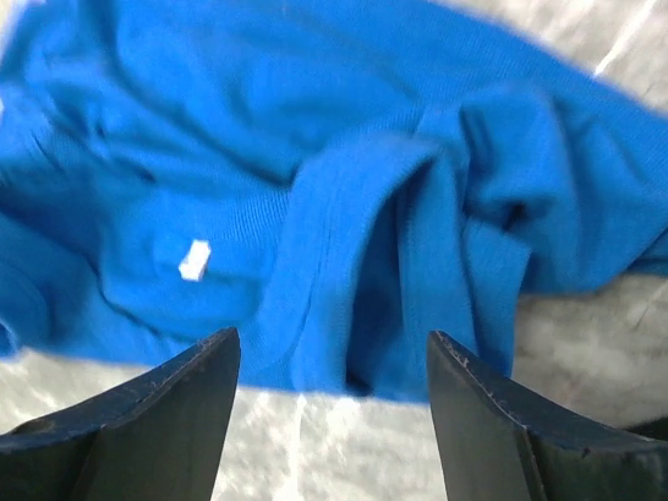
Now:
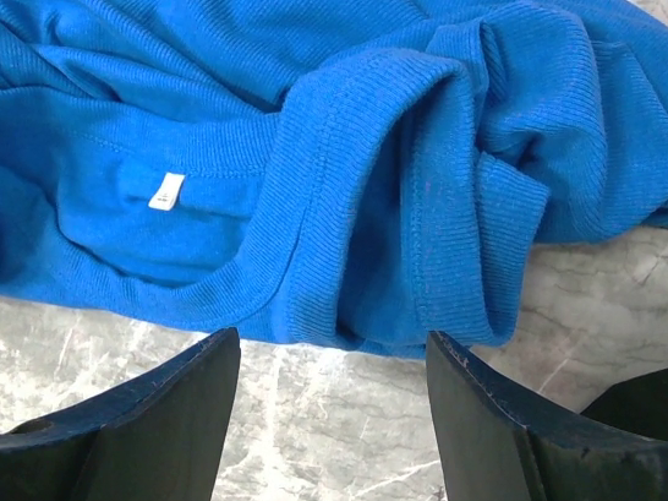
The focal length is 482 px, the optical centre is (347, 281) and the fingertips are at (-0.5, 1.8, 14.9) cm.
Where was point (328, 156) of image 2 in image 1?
[331, 228]
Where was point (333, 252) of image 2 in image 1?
[340, 309]
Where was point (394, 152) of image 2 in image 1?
[391, 223]
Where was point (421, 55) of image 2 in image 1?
[406, 143]
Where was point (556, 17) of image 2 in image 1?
[526, 99]
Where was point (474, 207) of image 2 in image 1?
[463, 268]
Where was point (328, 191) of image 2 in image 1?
[333, 258]
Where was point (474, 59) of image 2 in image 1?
[455, 140]
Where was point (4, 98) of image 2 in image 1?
[58, 188]
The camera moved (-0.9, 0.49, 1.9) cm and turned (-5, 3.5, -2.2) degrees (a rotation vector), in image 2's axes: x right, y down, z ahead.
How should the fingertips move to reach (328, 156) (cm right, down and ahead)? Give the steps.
In image 1: (331, 228)
Lens distortion: small
With the camera's turn undone = (331, 228) rotated by (5, -3.5, 2.2) degrees = (304, 183)
Parallax in y = 183 − 156 = 27 px
Pixels from centre = 183 − 281 = -98 px
Depth = (focal length × move down − pixels from centre × move ahead) ÷ parallax = (482 × 0.49 − (-98) × 1.9) ÷ 27 = (236.18 − (-186.2)) ÷ 27 = 422.38 ÷ 27 = 15.6 cm
Right of the camera = (x − centre x) × depth ÷ focal length = (328 − 347) × 15.6 ÷ 482 = -0.6 cm
Down from the camera = (y − centre y) × depth ÷ focal length = (156 − 281) × 15.6 ÷ 482 = -4.0 cm
From the fingertips = (right, down, depth) − fingertips = (-0.6, -4.0, 15.6) − (-0.5, 1.8, 14.9) = (-0.1, -5.8, 0.7) cm
Between the fingers? no
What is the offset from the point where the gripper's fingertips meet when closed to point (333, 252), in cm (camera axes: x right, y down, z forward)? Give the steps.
In image 1: (340, 309)
Lens distortion: small
With the camera's turn undone = (340, 309) rotated by (5, -3.5, 2.2) degrees = (310, 266)
Parallax in x = 310 − 333 = -23 px
Pixels from centre = 310 − 347 = -37 px
Depth = (focal length × move right − pixels from centre × move ahead) ÷ parallax = (482 × (-0.9) − (-37) × 1.9) ÷ (-23) = (-433.8 − (-70.3)) ÷ (-23) = -363.5 ÷ (-23) = 15.8 cm
Right of the camera = (x − centre x) × depth ÷ focal length = (333 − 347) × 15.8 ÷ 482 = -0.5 cm
Down from the camera = (y − centre y) × depth ÷ focal length = (252 − 281) × 15.8 ÷ 482 = -1.0 cm
From the fingertips = (right, down, depth) − fingertips = (-0.5, -1.0, 15.8) − (-0.5, 1.8, 14.9) = (0.0, -2.8, 0.9) cm
Between the fingers? no
